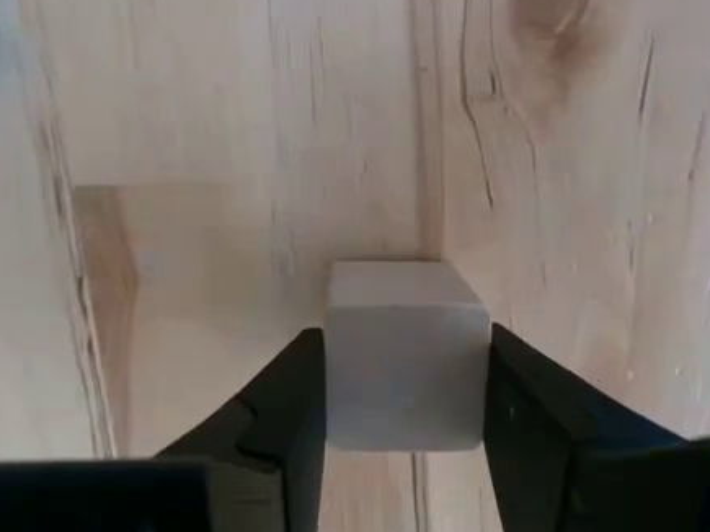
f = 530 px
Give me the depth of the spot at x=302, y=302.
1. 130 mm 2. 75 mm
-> 1.
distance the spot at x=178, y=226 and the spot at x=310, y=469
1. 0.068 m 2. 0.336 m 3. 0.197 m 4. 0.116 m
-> 1.
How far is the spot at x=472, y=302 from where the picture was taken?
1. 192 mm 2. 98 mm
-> 2.
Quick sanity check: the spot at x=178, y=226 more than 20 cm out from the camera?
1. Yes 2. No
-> 2.
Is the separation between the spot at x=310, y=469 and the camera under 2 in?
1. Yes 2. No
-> 2.
